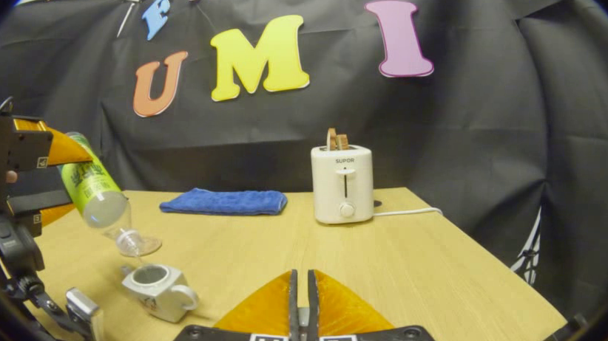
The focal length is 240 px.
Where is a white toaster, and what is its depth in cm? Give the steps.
Position in the image: (342, 184)
Edges: (313, 186), (373, 182)
Size in pixels = sqrt((373 - 313)**2 + (186 - 182)**2) = 60 px
Physical size ~ 11.8 cm
Depth = focal length * physical size / size in pixels = 240 * 11.8 / 60 = 47.2 cm
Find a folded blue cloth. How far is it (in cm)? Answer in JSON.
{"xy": [224, 201], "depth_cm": 59.7}
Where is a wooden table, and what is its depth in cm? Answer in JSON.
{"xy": [422, 280], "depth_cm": 23.7}
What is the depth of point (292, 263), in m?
0.32
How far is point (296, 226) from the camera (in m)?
0.47
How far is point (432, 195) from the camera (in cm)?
62.9
